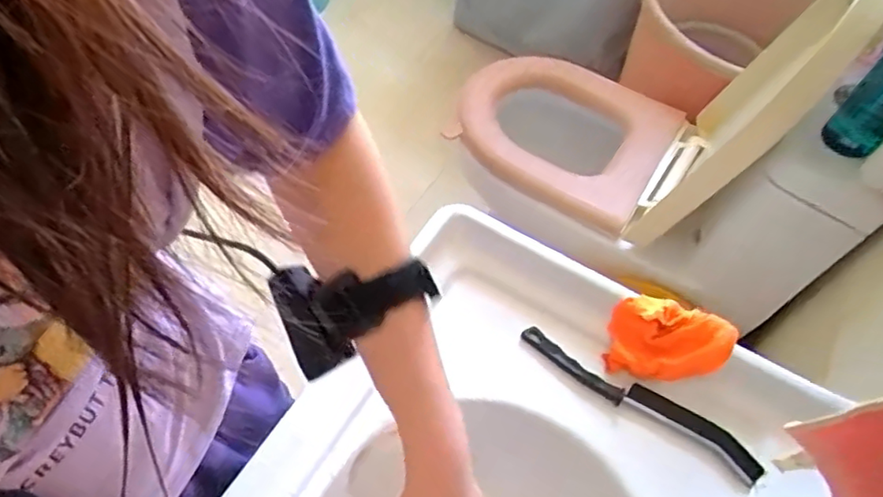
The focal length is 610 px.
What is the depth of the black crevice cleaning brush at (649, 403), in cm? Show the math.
Edges: (523, 330), (764, 472)
True size across the view ≈ 25.4 cm
Apparent size = √((764 − 523)² + (472 − 330)²) = 280 px
Depth = focal length × true size ÷ apparent size = 610 × 25.4 ÷ 280 = 55.3 cm
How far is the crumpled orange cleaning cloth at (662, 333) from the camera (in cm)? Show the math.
Edges: (607, 330), (733, 351)
True size across the view ≈ 11.8 cm
Apparent size = √((733 − 607)² + (351 − 330)²) = 128 px
Depth = focal length × true size ÷ apparent size = 610 × 11.8 ÷ 128 = 56.2 cm
